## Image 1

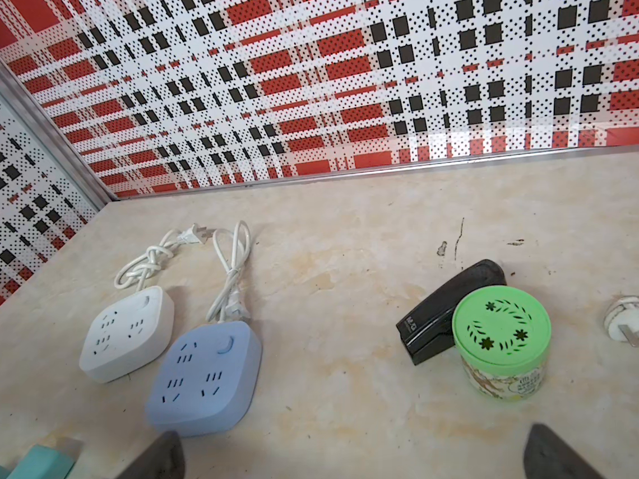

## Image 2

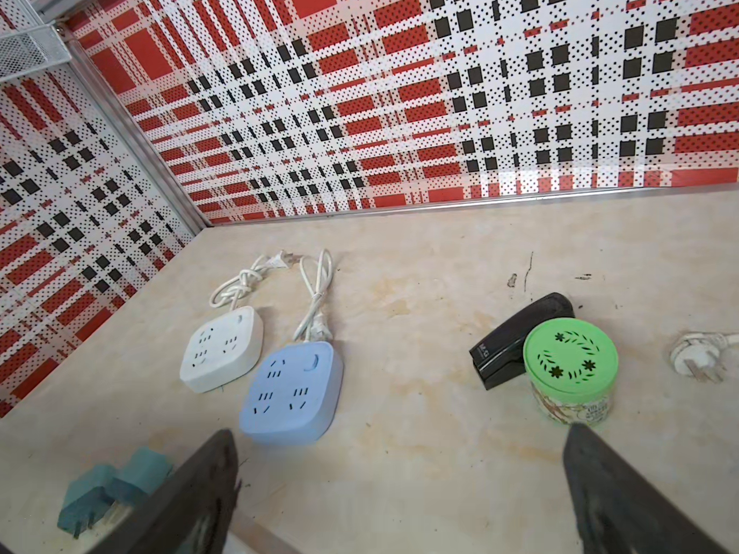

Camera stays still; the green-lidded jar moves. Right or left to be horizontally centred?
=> Left.
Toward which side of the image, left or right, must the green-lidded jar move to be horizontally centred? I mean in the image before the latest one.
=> Left.
